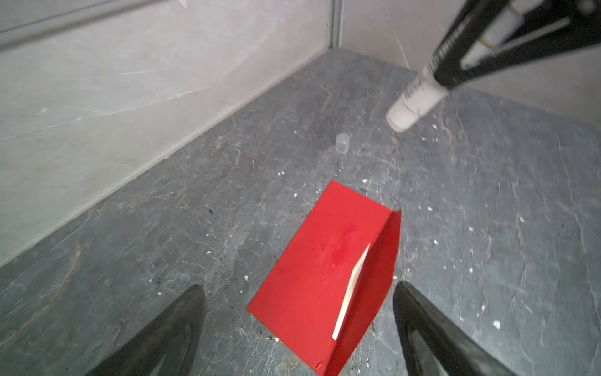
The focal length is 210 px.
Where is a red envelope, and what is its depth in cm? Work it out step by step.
Pixel: (318, 300)
Edges: (288, 347), (382, 206)
Apparent span = sqrt((382 - 288)^2 + (347 - 206)^2) = 169 px
Actual span: about 21.9 cm
Depth = focal length * actual span / apparent span = 210 * 21.9 / 169 = 27.2 cm
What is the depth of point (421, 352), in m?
0.075
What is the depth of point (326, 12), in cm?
64.2
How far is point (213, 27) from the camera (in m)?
0.418
